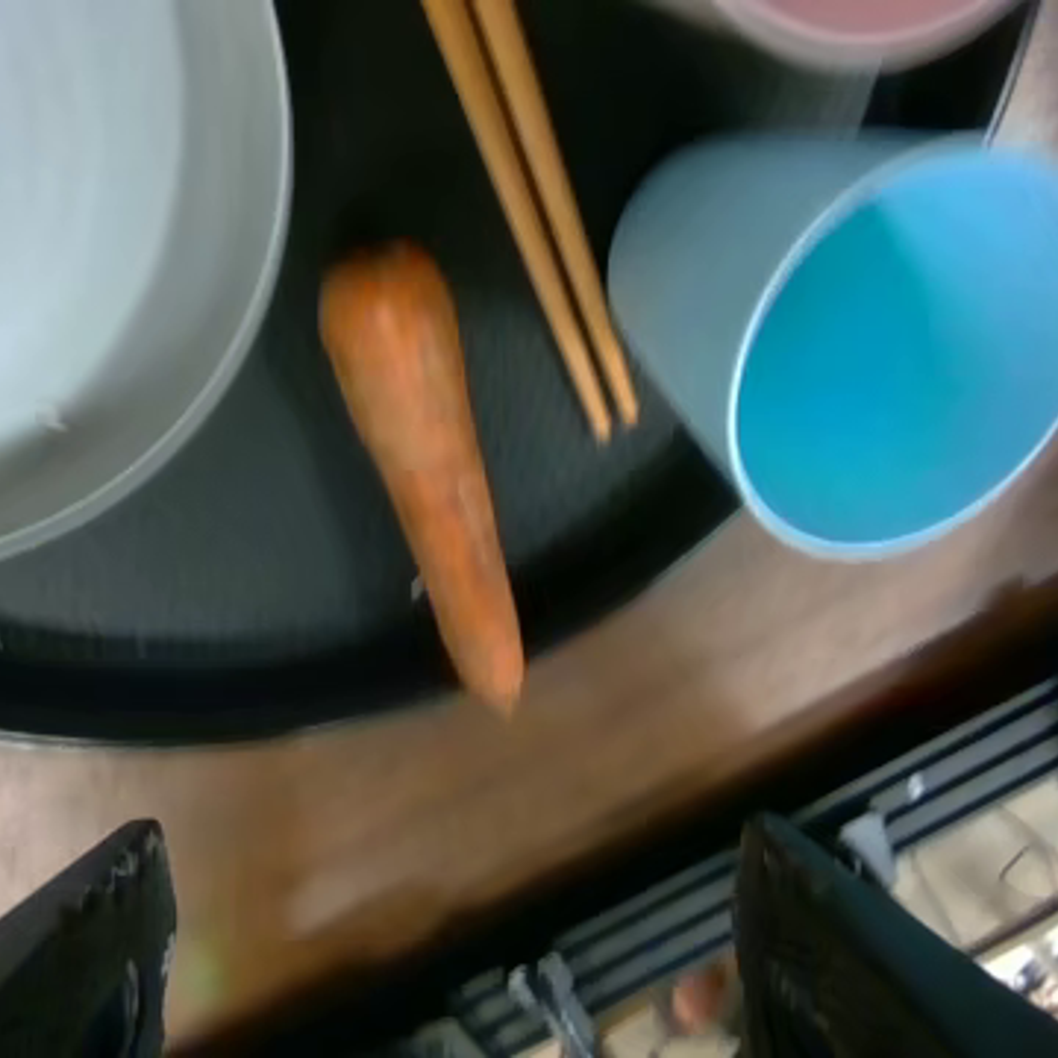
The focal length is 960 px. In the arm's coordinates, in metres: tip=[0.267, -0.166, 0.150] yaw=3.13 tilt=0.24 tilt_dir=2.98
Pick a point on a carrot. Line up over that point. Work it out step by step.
Carrot: at (389, 318)
Going straight down, the gripper lands at: (306, 370)
Offset right in the image ≈ 0.016 m
Offset up in the image ≈ 0.020 m
Image right, in the arm's axes = (cos(yaw), sin(yaw)) = (cos(3.13), sin(3.13)) = (-1.000, 0.012)
Image up, in the arm's axes = (-sin(yaw), cos(yaw)) = (-0.012, -1.000)
Move = offset right * image right + offset up * image up = 0.016 * (-1.000, 0.012) + 0.020 * (-0.012, -1.000) = (-0.016, -0.020) m
Target = tip + move = (0.267, -0.166) + (-0.016, -0.020) = (0.251, -0.186) m
Distance to move = sqrt((-0.016)^2 + (-0.020)^2) = 0.026 m
Lined up before the move (within 0.02 m)? 0.026 >= 0.02, so no
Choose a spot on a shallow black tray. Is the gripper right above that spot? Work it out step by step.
Shallow black tray: at (213, 618)
Going straight down, the gripper lands at: (306, 370)
Offset right in the image ≈ -0.029 m
Offset up in the image ≈ -0.068 m
Image right, in the arm's axes = (cos(yaw), sin(yaw)) = (cos(3.13), sin(3.13)) = (-1.000, 0.012)
Image up, in the arm's axes = (-sin(yaw), cos(yaw)) = (-0.012, -1.000)
Move = offset right * image right + offset up * image up = -0.029 * (-1.000, 0.012) + (-0.068) * (-0.012, -1.000) = (0.030, 0.068) m
Target = tip + move = (0.267, -0.166) + (0.030, 0.068) = (0.297, -0.098) m
Distance to move = sqrt(0.030^2 + 0.068^2) = 0.074 m
Lined up (within 0.02 m)? 0.074 >= 0.02, so no
